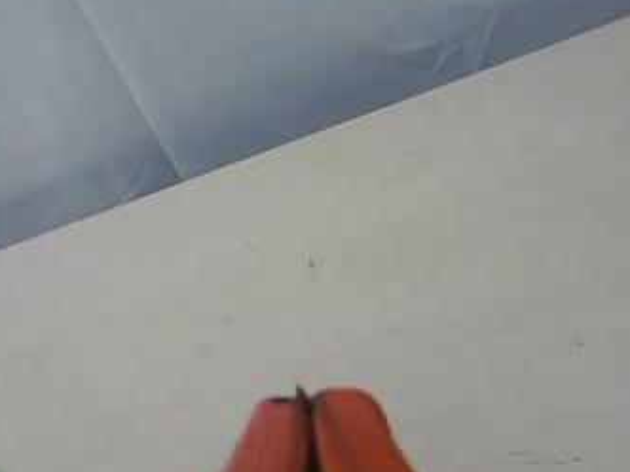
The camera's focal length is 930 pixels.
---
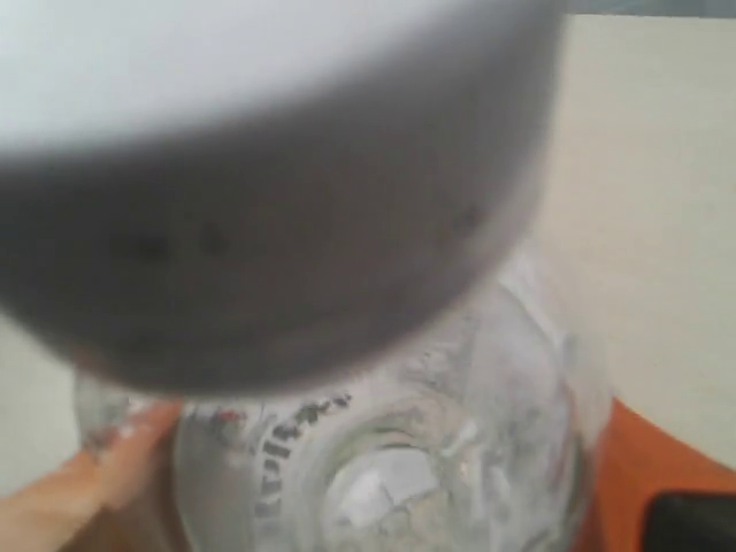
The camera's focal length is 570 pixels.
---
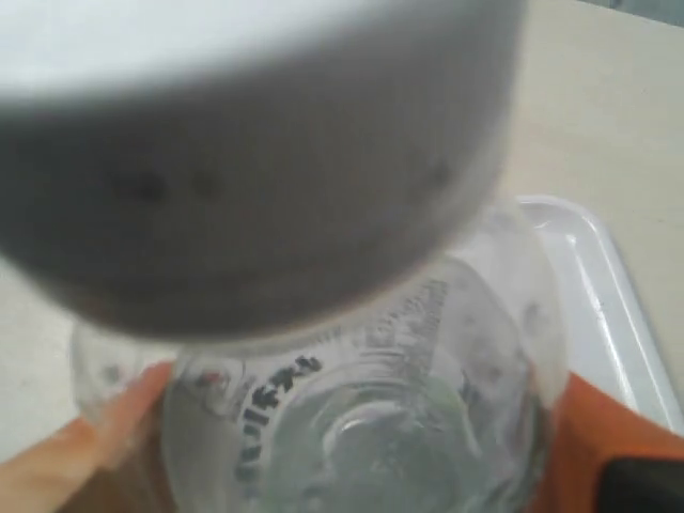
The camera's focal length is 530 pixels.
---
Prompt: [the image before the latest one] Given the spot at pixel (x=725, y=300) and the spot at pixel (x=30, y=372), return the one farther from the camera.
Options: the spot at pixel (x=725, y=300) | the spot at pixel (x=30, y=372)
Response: the spot at pixel (x=30, y=372)

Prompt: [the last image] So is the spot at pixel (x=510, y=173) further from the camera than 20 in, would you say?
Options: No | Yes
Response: No

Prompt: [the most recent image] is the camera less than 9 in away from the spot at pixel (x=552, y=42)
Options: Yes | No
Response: No

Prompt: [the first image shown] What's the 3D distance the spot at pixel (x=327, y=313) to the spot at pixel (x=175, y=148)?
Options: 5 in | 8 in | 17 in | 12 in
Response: 12 in

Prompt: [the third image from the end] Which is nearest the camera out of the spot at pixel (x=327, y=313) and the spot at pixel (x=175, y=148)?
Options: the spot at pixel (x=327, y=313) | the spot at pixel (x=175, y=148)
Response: the spot at pixel (x=327, y=313)

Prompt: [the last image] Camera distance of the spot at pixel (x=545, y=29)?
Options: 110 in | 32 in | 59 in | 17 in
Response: 17 in

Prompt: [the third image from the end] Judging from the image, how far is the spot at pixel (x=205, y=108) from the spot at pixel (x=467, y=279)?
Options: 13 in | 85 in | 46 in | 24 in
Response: 13 in

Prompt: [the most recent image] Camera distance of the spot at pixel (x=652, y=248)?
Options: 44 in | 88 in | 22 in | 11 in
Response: 11 in

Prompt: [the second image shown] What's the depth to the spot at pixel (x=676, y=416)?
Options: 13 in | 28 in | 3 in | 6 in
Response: 13 in

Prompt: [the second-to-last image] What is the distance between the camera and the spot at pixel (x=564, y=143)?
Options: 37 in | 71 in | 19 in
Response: 19 in

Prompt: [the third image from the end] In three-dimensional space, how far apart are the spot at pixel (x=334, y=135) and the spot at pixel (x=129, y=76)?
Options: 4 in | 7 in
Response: 7 in

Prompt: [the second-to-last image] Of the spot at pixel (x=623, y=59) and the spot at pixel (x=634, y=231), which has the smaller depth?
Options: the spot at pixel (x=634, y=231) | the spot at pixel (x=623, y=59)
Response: the spot at pixel (x=634, y=231)

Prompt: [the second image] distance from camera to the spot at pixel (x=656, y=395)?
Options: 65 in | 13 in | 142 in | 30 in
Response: 13 in

